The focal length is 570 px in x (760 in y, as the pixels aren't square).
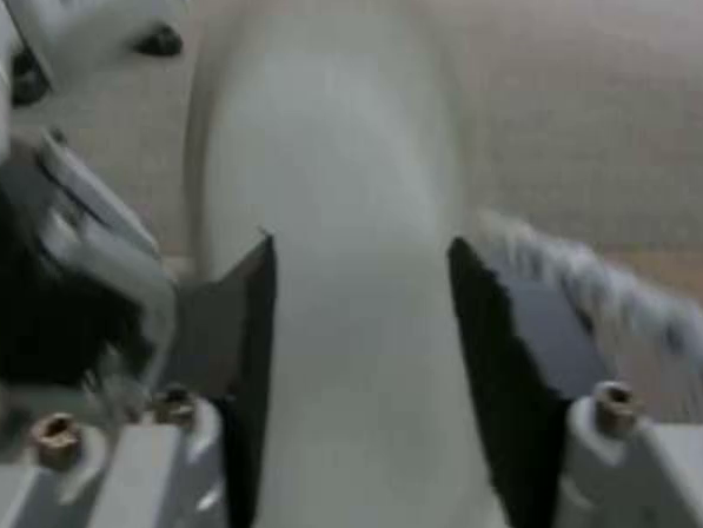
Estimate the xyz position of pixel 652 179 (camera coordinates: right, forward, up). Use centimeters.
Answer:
(65.9, 127.2, 13.8)

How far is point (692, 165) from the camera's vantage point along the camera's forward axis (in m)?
1.361

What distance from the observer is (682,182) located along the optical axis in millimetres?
1278

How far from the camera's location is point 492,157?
4.139 feet

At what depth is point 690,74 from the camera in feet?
6.302

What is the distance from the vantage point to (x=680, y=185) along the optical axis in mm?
1266

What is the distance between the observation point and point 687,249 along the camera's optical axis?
3.482ft

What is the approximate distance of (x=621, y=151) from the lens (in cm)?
137.6

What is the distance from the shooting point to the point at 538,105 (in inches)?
60.55

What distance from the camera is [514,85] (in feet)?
5.305
